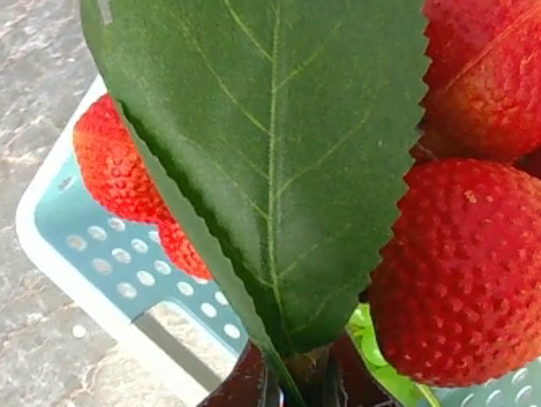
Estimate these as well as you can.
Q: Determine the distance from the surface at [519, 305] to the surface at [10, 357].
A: 0.362m
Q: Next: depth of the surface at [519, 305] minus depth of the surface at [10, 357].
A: -0.296m
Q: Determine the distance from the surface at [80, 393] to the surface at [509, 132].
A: 0.336m
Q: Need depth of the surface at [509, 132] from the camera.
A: 0.100m
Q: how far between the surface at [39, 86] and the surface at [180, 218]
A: 0.285m
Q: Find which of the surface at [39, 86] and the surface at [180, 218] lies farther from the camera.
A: the surface at [39, 86]
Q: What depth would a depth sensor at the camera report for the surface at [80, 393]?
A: 0.373m
